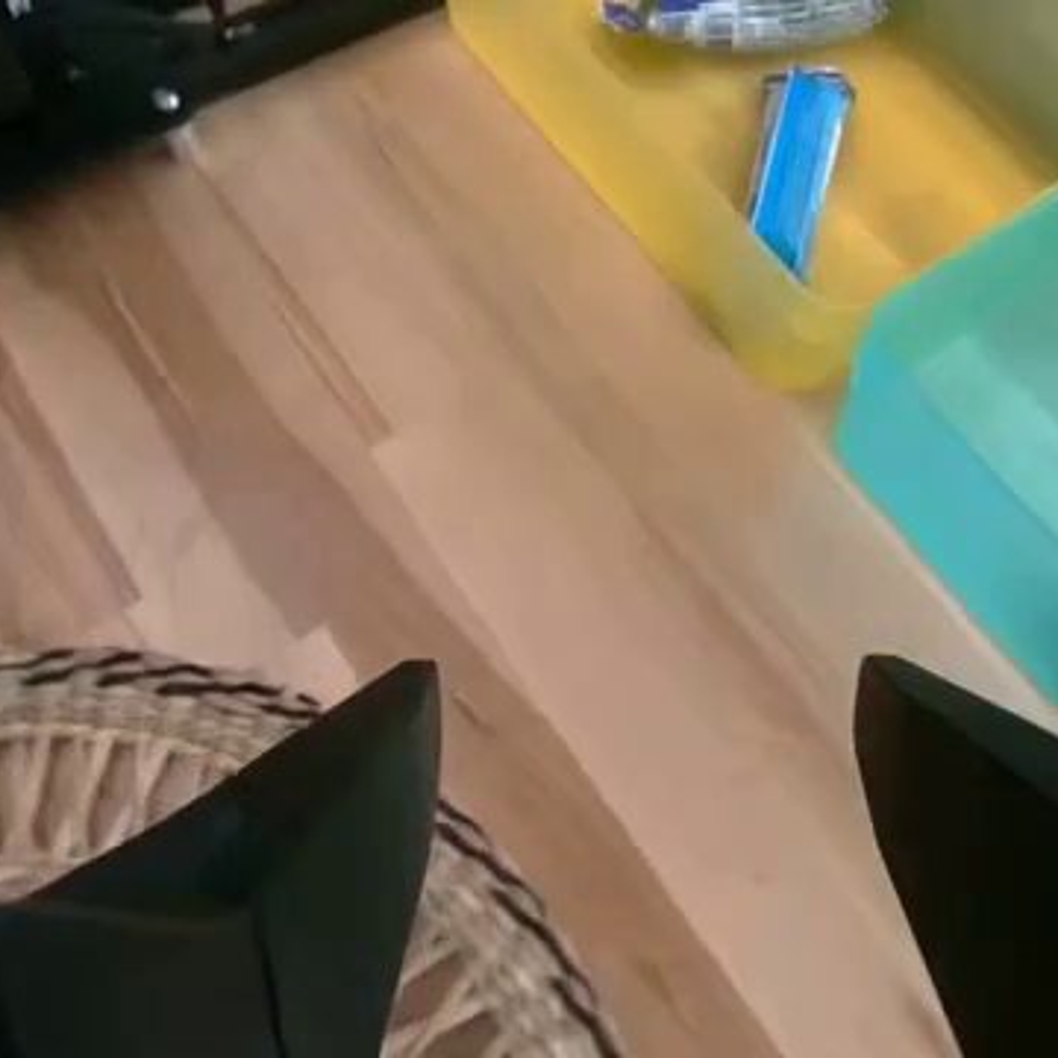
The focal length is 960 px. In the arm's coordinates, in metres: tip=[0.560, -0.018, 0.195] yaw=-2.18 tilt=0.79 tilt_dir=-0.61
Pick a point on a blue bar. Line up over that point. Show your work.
Blue bar: pixel (794, 166)
Spot straight below the gripper: (598, 866)
Gap right in the image ≈ 0.079 m
Gap up in the image ≈ 0.259 m
Image right, in the arm's axes = (cos(yaw), sin(yaw)) = (cos(-2.18), sin(-2.18)) = (-0.572, -0.820)
Image up, in the arm's axes = (-sin(yaw), cos(yaw)) = (0.820, -0.572)
Move = gap right × image right + gap up × image up = 0.079 × (-0.572, -0.820) + 0.259 × (0.820, -0.572) = (0.167, -0.213) m
Goal = tip + move = (0.560, -0.018) + (0.167, -0.213) = (0.727, -0.231) m
Distance to move = √(0.167² + (-0.213)²) = 0.271 m
Lined up before moving (within 0.02 m)? 0.271 ≥ 0.02, so no
